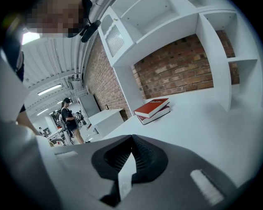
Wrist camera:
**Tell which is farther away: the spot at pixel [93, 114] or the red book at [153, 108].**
the spot at pixel [93, 114]

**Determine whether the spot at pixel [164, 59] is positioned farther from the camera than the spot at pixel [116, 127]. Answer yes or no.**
no

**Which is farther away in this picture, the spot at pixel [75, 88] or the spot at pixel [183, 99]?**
the spot at pixel [75, 88]

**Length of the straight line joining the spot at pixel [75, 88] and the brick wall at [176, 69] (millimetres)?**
3989 mm

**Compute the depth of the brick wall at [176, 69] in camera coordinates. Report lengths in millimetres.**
412 mm

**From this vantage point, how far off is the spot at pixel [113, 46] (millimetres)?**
377 mm

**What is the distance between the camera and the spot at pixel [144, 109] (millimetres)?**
425 mm

